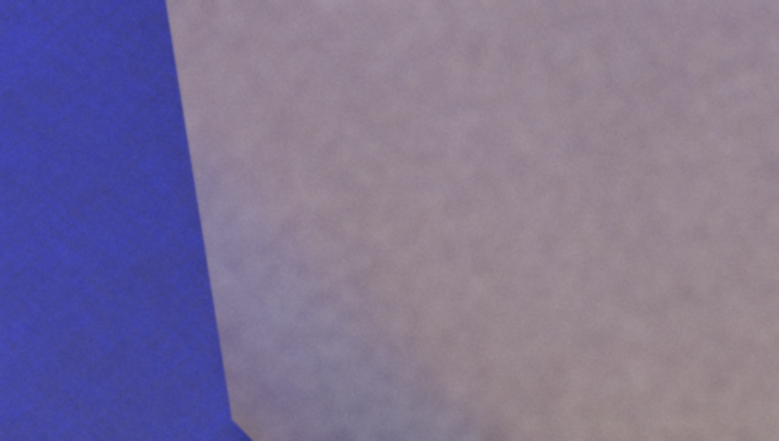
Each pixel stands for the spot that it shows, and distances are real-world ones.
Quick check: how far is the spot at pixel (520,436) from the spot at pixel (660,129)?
9.5cm
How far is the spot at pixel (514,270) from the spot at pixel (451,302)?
2.5cm
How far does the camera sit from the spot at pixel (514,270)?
27.5cm
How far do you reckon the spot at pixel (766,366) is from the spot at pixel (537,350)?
5.3cm
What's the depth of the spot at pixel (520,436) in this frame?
30.7cm
